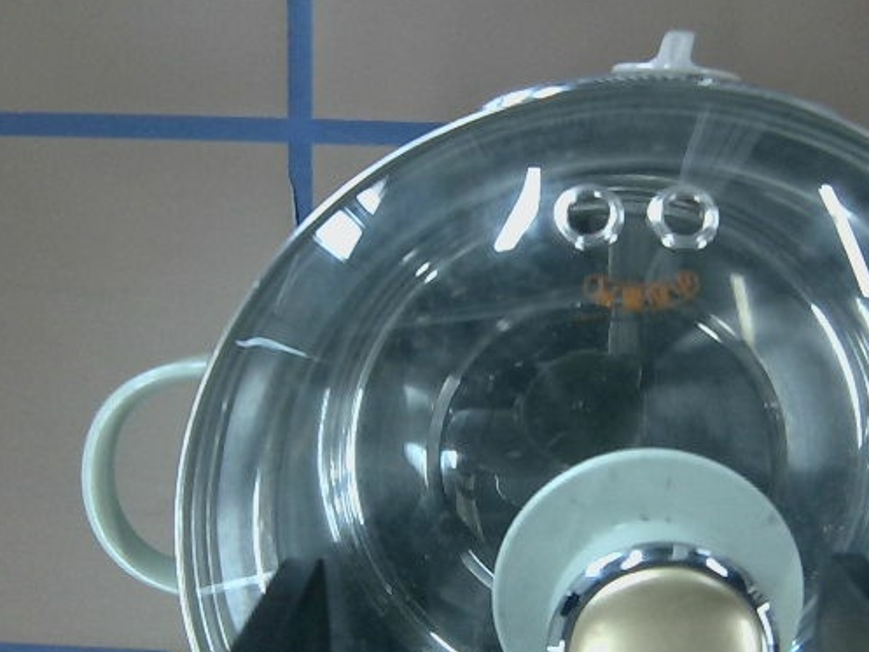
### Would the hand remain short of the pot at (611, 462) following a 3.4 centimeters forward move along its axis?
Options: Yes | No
No

